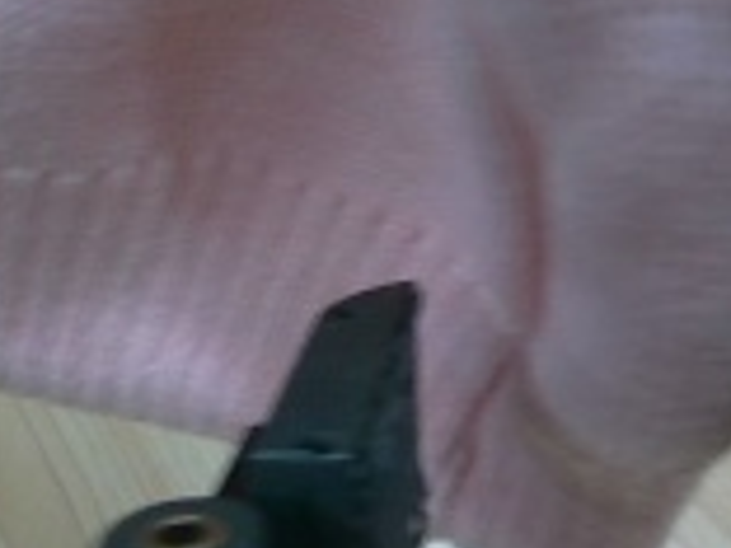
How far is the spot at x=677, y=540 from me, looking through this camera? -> 233 mm
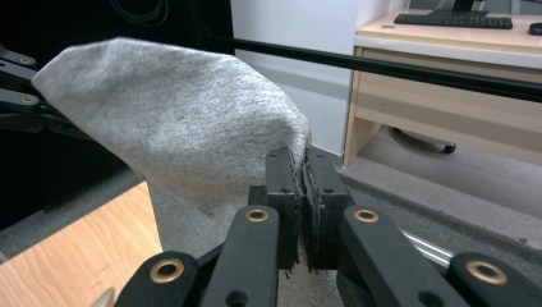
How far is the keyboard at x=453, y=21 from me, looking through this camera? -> 1170 mm
